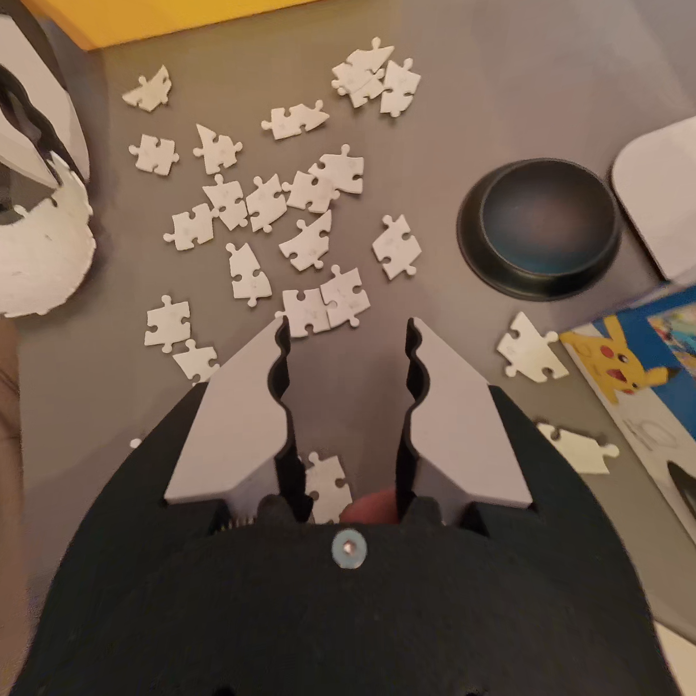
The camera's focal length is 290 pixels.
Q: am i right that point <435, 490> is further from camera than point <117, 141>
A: Nope
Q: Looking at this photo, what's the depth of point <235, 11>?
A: 0.226 metres
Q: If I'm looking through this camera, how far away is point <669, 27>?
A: 0.188 metres
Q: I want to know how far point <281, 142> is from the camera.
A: 0.208 metres
